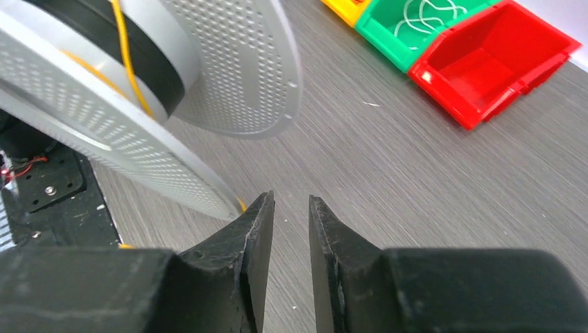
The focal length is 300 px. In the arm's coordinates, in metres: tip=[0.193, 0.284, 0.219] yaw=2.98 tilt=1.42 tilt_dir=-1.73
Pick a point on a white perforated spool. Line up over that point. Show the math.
White perforated spool: pixel (54, 95)
Spot straight below the gripper: (294, 279)
Error right in the image ≈ -0.082 m
Error up in the image ≈ 0.013 m
Image right, in the arm's axes = (cos(yaw), sin(yaw)) = (cos(2.98), sin(2.98)) = (-0.987, 0.161)
Image up, in the arm's axes = (-sin(yaw), cos(yaw)) = (-0.161, -0.987)
Move = error right × image right + error up × image up = -0.082 × (-0.987, 0.161) + 0.013 × (-0.161, -0.987) = (0.079, -0.026) m
New position = tip + move = (0.193, 0.284) + (0.079, -0.026) = (0.272, 0.258) m
Distance to move = √(0.079² + (-0.026)²) = 0.083 m
Lined up before moving (within 0.02 m)? 0.083 ≥ 0.02, so no
